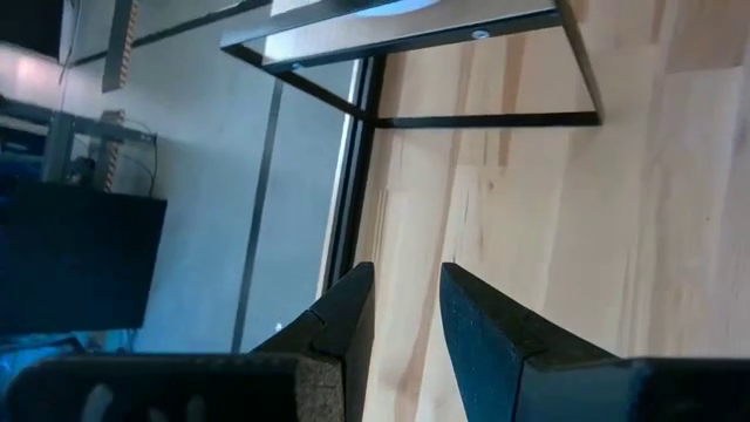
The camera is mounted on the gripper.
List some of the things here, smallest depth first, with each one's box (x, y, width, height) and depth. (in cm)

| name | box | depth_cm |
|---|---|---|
| black metal frame shelf | [221, 0, 383, 290] | 38.5 |
| black monitor | [0, 182, 166, 153] | 214.6 |

